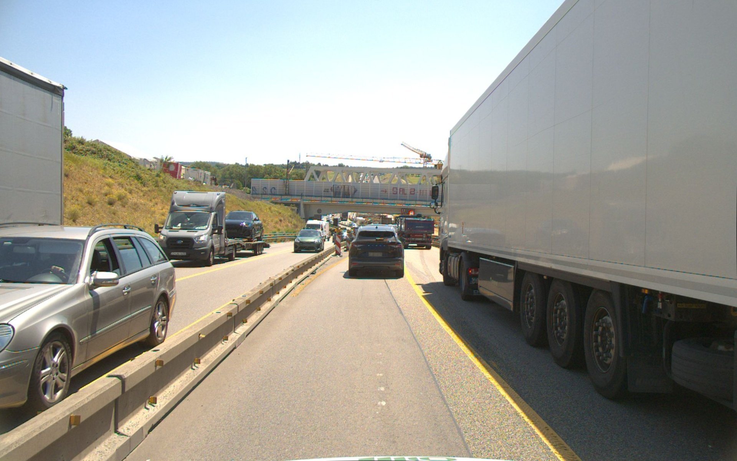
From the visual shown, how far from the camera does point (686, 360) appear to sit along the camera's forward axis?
478 cm

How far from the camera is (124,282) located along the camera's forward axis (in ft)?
21.6

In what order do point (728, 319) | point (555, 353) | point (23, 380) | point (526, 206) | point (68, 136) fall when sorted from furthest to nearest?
1. point (68, 136)
2. point (526, 206)
3. point (555, 353)
4. point (23, 380)
5. point (728, 319)

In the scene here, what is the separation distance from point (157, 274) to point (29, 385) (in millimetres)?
2666

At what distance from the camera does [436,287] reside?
56.0 feet

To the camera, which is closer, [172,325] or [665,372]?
[665,372]

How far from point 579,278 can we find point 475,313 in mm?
5217

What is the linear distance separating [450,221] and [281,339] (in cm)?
825

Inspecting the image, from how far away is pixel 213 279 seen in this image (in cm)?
1836

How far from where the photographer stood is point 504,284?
9.96m

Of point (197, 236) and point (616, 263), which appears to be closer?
point (616, 263)

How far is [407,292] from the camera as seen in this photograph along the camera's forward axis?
49.8 feet

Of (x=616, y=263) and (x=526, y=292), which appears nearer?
(x=616, y=263)

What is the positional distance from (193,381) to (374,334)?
3755mm

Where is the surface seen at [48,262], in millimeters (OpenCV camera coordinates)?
(-4012, 420, 7630)

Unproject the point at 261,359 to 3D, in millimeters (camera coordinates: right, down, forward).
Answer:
(-1324, 1491, 7302)

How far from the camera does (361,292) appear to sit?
15.2 meters

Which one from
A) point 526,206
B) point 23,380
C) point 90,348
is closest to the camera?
point 23,380

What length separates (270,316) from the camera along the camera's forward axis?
1071cm

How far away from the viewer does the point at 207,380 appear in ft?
20.3

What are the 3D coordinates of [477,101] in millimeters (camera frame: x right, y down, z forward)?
(2034, -2358, 12284)

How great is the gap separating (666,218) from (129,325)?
5380 mm

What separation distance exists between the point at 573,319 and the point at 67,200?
10250 millimetres
